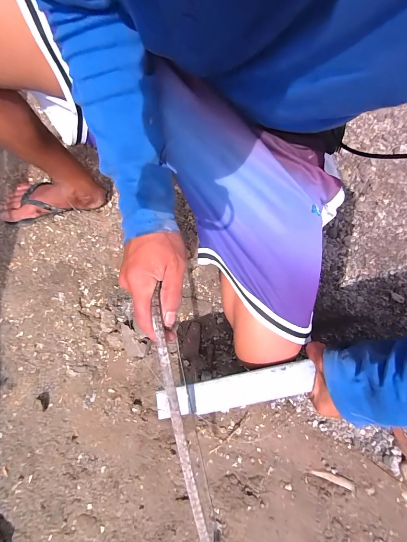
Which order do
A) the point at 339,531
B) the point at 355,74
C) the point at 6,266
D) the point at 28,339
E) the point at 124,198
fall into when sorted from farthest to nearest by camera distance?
the point at 6,266, the point at 28,339, the point at 339,531, the point at 124,198, the point at 355,74

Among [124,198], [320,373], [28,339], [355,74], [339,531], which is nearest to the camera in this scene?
[355,74]

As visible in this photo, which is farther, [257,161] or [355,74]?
[257,161]

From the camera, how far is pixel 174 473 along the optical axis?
52.1cm

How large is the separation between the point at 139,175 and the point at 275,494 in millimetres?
584

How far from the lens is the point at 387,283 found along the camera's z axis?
624 millimetres

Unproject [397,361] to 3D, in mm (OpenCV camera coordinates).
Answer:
(217, 100, 308)

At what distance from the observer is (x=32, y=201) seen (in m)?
0.686

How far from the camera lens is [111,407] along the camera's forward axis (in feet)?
1.846

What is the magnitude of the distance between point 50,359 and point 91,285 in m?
0.179

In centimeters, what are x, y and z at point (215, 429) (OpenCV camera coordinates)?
(2.4, 30.9, 53.9)

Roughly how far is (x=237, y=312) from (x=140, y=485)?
384mm

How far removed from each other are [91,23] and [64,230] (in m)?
0.510

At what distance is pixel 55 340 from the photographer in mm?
604

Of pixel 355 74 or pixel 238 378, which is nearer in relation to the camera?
pixel 355 74

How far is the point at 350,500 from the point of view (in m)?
0.493

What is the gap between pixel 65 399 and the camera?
0.564 meters

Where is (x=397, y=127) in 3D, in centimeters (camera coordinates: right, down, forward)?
(56.9, -42.3, 81.0)

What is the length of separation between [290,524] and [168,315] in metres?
0.485

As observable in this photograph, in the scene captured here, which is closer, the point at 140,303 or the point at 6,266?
the point at 140,303

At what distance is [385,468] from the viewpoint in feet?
1.647

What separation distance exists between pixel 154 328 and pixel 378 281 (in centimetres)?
56.7

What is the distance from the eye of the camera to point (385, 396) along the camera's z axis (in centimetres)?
30.3
